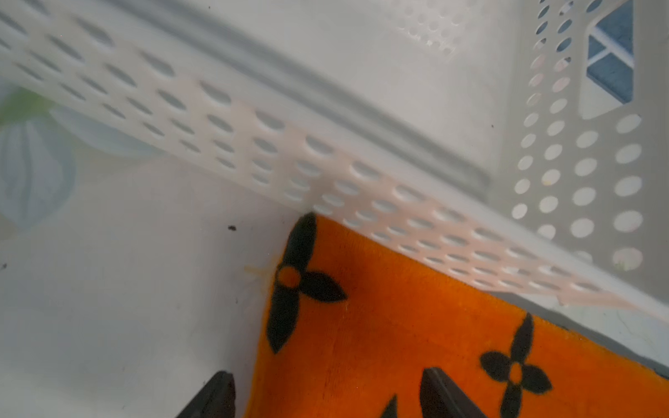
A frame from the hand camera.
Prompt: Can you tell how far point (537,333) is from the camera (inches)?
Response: Roughly 6.6 inches.

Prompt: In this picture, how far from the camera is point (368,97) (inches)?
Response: 6.5 inches or so.

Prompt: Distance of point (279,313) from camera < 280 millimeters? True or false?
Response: true

